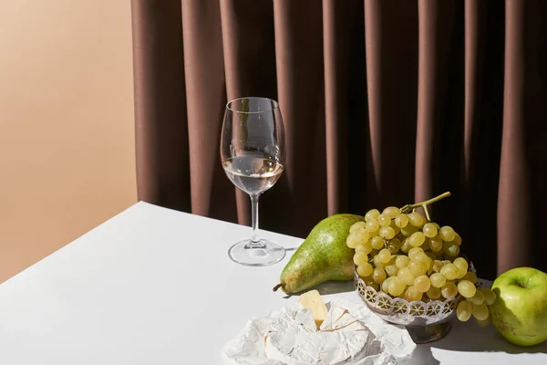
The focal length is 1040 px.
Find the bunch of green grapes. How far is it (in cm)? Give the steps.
Position in the image: (416, 259)
Edges: (356, 223), (490, 303)
Size in the image = √((490 - 356)² + (303 - 223)²) = 156 px
Physical size ≈ 16.7 cm
Depth = focal length × physical size / size in the image = 1040 × 16.7 / 156 = 111.3 cm
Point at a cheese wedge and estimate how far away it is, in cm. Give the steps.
Position in the image: (314, 306)
Edges: (307, 292), (323, 320)
Size in the image = √((323 - 307)² + (320 - 292)²) = 32 px
Physical size ≈ 3.5 cm
Depth = focal length × physical size / size in the image = 1040 × 3.5 / 32 = 113.8 cm
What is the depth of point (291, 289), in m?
1.218
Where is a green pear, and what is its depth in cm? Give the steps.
Position in the image: (321, 255)
Edges: (286, 292), (358, 215)
Size in the image = √((358 - 286)² + (292 - 215)²) = 105 px
Physical size ≈ 12.3 cm
Depth = focal length × physical size / size in the image = 1040 × 12.3 / 105 = 121.8 cm
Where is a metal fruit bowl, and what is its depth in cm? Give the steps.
Position in the image: (410, 312)
Edges: (356, 288), (450, 327)
Size in the image = √((450 - 356)² + (327 - 288)²) = 102 px
Physical size ≈ 10.7 cm
Depth = focal length × physical size / size in the image = 1040 × 10.7 / 102 = 109.1 cm
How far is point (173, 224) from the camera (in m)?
1.413
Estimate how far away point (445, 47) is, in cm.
143.0
